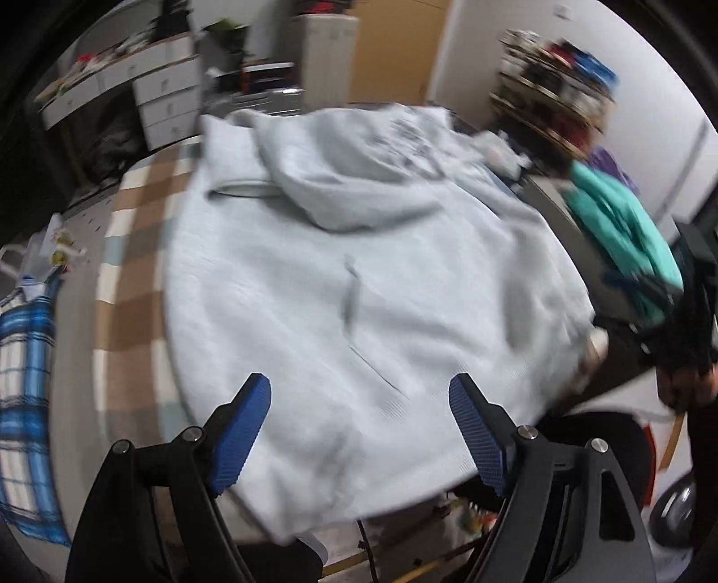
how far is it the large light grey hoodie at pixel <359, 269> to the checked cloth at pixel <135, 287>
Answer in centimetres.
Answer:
My estimate is 25.3 cm.
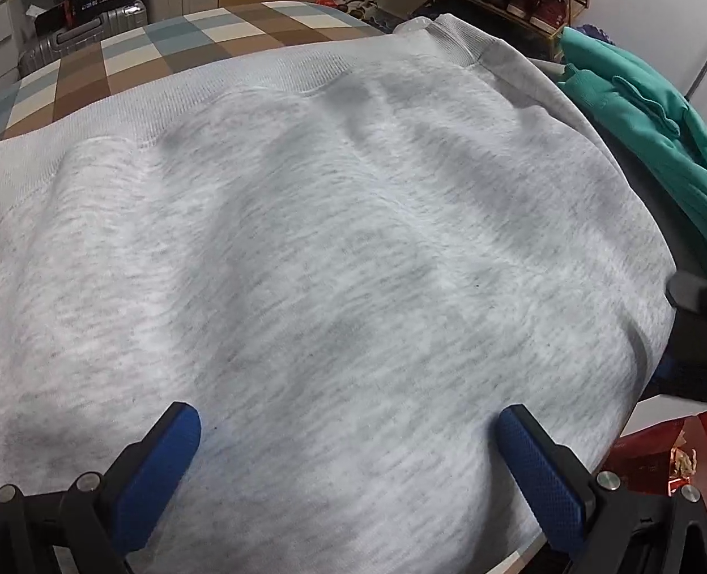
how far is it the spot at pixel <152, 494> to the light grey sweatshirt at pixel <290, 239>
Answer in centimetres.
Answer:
My estimate is 8.5 cm.
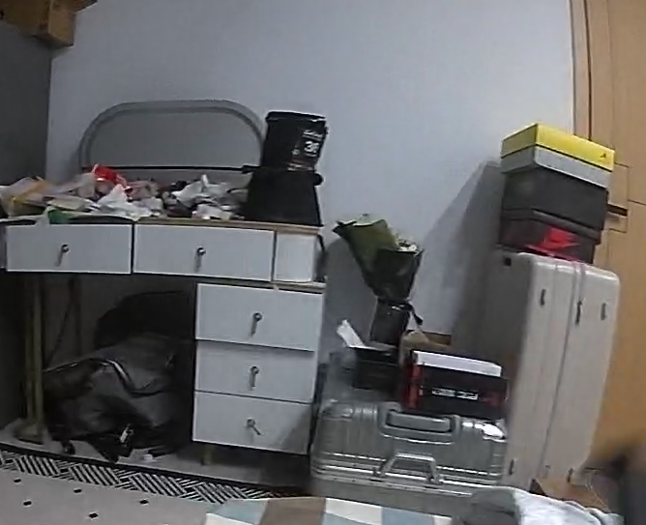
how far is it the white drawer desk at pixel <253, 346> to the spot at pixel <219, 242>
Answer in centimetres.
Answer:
My estimate is 27.9 cm.
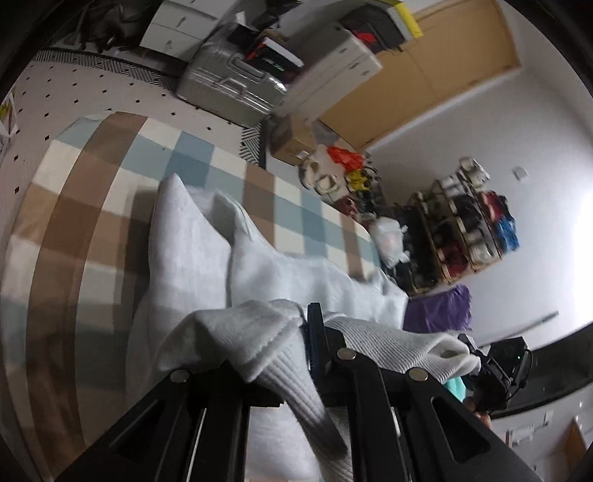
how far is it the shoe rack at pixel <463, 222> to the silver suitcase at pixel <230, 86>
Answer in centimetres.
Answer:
My estimate is 136.6 cm.
